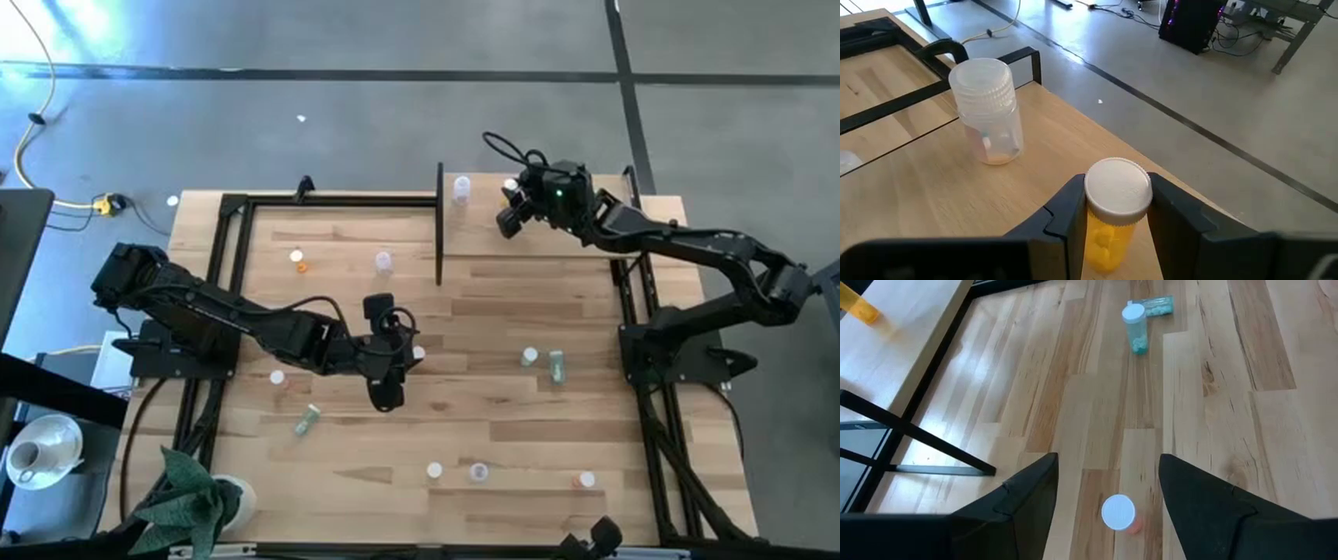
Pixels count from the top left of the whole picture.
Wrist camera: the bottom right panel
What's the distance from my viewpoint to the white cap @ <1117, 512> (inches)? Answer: 7.5 inches
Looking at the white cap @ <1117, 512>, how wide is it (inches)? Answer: 1.1 inches
